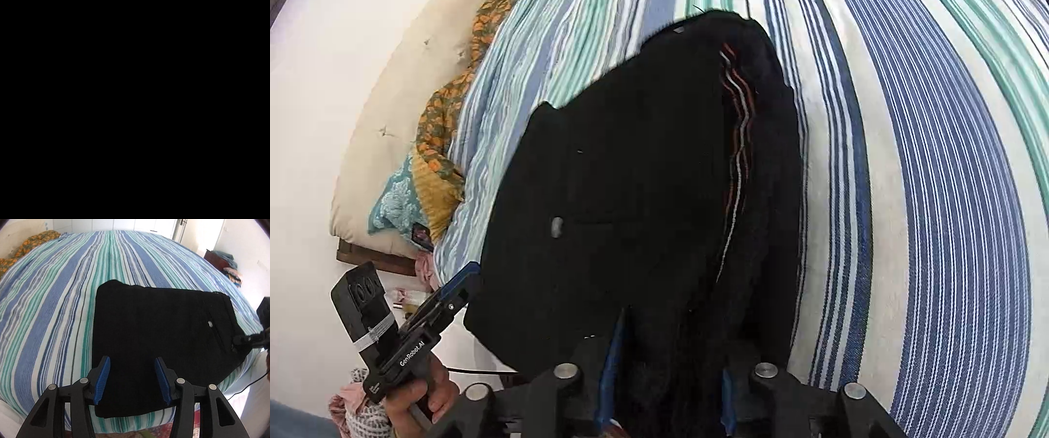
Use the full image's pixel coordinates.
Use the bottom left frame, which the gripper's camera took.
The estimated distance from the striped bed near (61, 292) to the black pants near (157, 328) is 10.7in.
Ranking the striped bed near (61, 292) and the black pants near (157, 328) by depth, the farther comes out as the striped bed.
Looking at the surface at (190, 341) and the surface at (85, 296), the camera sits closer to the surface at (190, 341).
The straight-line distance between the surface at (74, 254) and the surface at (73, 333) is 19.2in.
The camera's distance to the surface at (218, 277) is greater than its distance to the surface at (55, 307) by 11.6in.
In the real scene, the surface at (218, 277) and the surface at (85, 296) are separated by 29.6in, point to point.
